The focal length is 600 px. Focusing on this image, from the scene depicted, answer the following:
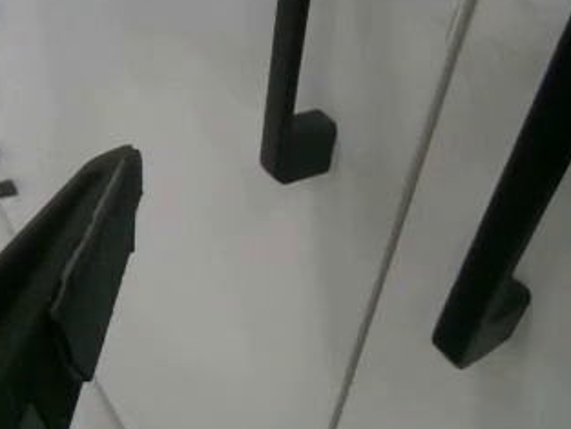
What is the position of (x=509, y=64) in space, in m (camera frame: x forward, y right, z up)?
(0.138, 0.053, 0.036)

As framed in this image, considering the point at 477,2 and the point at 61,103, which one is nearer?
the point at 477,2

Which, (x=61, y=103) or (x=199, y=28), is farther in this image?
(x=61, y=103)

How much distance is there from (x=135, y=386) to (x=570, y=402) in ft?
1.309

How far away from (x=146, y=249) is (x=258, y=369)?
0.119 meters

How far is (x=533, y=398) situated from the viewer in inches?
6.46

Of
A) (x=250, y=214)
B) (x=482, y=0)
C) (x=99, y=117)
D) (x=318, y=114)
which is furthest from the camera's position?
(x=99, y=117)

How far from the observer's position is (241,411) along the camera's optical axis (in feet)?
1.080

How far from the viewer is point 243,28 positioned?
220mm

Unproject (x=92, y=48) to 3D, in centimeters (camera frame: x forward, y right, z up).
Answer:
(35.3, -11.3, 9.8)

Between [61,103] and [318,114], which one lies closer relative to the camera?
[318,114]

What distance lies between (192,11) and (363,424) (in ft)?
0.590

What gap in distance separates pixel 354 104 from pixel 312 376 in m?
0.125

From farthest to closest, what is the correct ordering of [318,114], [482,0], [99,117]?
[99,117]
[318,114]
[482,0]

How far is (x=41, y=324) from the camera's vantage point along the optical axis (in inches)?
3.44

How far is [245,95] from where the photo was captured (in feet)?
0.765

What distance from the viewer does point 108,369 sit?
55.4 cm

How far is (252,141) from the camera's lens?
0.785 ft

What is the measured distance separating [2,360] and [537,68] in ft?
0.393

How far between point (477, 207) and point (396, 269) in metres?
0.042

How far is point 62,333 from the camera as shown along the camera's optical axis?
91mm

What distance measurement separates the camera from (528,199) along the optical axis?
12.2 cm

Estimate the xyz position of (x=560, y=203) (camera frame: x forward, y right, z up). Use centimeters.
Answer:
(13.9, 6.6, 0.3)
